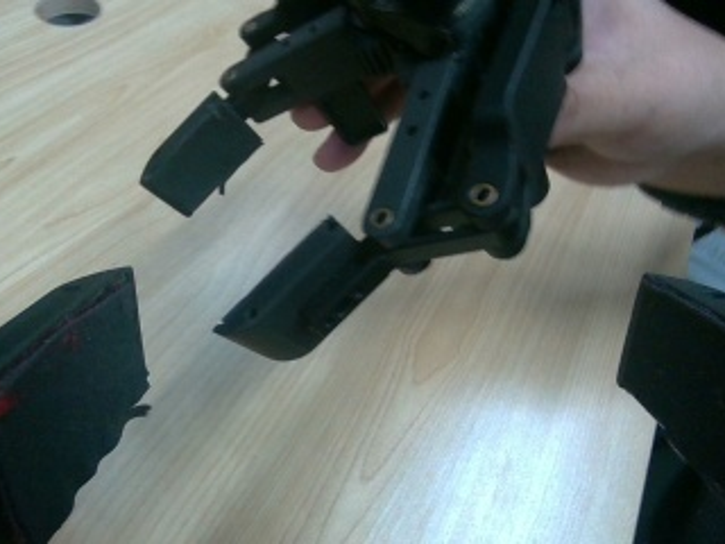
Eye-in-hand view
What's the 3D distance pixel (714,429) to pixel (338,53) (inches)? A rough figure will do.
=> Just about 6 in.
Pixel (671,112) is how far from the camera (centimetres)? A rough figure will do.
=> About 17 cm.
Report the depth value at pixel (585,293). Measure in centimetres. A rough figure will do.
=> Close to 33 cm.
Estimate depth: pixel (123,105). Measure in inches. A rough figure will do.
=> Estimated at 13 in.
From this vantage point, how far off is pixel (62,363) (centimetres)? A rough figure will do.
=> About 7 cm from the camera.
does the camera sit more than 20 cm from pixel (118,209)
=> yes
